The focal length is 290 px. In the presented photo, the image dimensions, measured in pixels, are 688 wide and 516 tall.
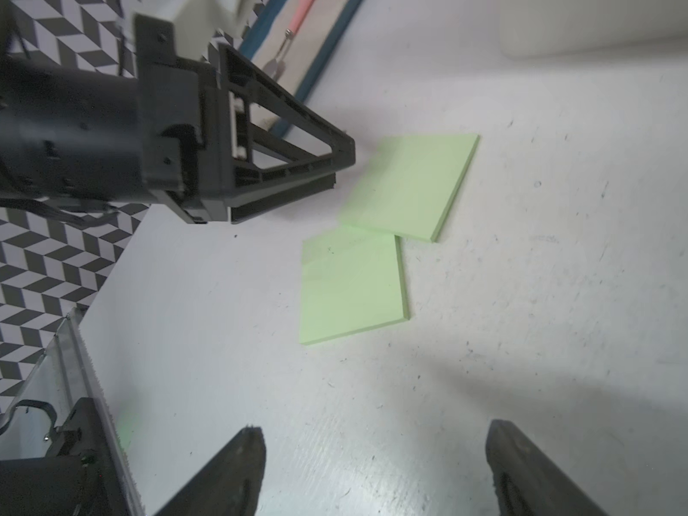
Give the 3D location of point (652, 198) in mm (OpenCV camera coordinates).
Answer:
(140, -25, 130)

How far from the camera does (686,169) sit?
0.128m

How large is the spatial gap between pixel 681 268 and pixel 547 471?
0.372ft

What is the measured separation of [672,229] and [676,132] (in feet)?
0.158

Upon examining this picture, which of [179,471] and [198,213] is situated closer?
[198,213]

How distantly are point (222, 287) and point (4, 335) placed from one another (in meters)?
0.413

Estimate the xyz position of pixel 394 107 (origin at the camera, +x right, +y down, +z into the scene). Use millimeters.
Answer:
(41, -114, 237)

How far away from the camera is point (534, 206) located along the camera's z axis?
0.154 metres

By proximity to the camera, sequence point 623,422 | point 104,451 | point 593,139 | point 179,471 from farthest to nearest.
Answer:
point 104,451
point 179,471
point 593,139
point 623,422

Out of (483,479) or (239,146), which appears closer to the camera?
(483,479)

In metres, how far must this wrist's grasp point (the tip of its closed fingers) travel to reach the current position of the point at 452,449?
0.064

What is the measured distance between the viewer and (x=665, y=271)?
0.389ft

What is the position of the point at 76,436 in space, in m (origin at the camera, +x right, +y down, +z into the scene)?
(-0.256, 0.159, 0.273)

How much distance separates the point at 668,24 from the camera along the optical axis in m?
0.137

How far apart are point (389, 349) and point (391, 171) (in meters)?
0.118

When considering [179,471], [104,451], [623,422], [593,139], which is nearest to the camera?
[623,422]

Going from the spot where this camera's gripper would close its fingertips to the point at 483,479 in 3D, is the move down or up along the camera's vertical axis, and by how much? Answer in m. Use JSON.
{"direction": "down", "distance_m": 0.035}

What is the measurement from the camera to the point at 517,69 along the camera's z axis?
0.192m

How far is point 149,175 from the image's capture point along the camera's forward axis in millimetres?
129

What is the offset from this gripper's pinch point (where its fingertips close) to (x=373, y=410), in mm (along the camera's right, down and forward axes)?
(11, 24, 62)

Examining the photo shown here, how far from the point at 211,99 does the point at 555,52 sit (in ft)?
0.646

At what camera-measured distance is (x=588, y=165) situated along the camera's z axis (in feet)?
0.488

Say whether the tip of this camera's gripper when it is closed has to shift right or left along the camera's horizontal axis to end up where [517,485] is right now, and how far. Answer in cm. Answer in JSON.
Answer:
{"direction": "right", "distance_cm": 3.5}

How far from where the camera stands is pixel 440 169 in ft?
0.624

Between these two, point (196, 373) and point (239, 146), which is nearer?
point (239, 146)

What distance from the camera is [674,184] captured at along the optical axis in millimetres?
128
